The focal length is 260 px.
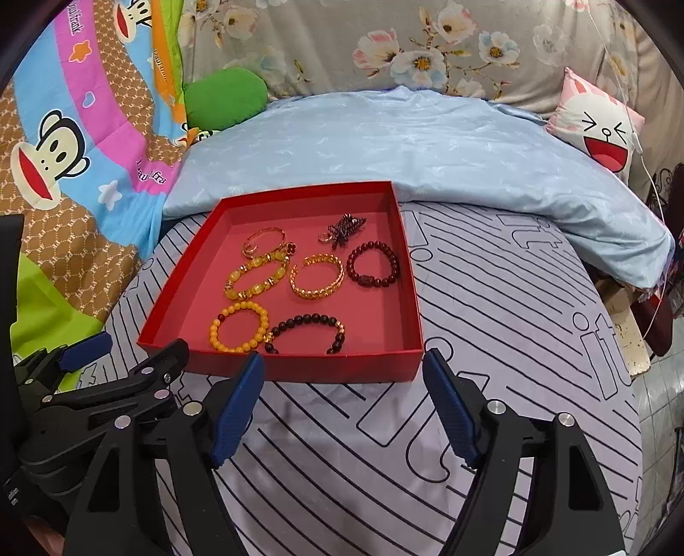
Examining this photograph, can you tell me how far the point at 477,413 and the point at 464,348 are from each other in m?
0.15

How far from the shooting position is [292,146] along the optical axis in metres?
0.48

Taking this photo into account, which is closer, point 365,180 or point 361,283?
point 361,283

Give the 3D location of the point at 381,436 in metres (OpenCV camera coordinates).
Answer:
(0.028, 0.107, 0.169)

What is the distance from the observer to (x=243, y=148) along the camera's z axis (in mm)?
524

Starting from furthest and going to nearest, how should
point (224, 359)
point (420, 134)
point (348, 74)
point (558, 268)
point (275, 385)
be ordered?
point (348, 74) > point (420, 134) > point (558, 268) > point (275, 385) > point (224, 359)

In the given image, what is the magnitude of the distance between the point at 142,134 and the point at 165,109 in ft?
0.68

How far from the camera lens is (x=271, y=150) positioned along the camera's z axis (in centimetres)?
48.4

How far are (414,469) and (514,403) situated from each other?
95 millimetres

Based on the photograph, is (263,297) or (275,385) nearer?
(275,385)

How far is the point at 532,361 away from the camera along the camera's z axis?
184mm

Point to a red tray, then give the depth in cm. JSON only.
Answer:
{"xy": [184, 294], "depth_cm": 25.8}

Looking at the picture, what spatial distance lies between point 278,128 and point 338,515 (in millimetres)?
779

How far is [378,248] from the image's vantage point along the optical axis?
11.70 inches

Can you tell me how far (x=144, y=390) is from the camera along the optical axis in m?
0.08

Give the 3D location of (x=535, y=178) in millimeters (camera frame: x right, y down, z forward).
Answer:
(338, -194, 348)

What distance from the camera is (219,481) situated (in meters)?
0.15

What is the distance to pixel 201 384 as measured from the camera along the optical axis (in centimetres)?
20.7
